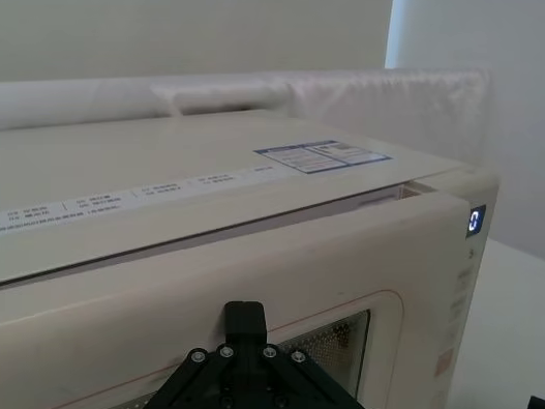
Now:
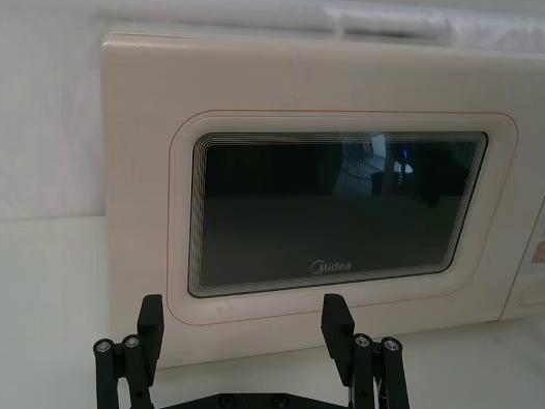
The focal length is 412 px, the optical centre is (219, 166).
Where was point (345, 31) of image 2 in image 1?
[183, 112]
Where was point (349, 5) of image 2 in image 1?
[182, 82]
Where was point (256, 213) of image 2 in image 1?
out of view
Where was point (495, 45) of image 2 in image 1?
[337, 102]
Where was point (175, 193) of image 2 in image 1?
out of view
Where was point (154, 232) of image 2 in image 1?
out of view
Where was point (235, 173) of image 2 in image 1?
out of view
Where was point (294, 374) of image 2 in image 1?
out of view
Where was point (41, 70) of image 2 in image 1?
out of view
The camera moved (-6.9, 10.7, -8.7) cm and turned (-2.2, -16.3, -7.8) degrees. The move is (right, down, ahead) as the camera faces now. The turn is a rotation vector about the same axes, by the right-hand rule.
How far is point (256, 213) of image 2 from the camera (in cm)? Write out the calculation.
Match in image 1: out of view, so can't triangulate
Depth by eye: about 28.4 cm
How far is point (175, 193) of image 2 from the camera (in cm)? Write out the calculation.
Match in image 1: out of view, so can't triangulate
Depth by eye: about 25.7 cm
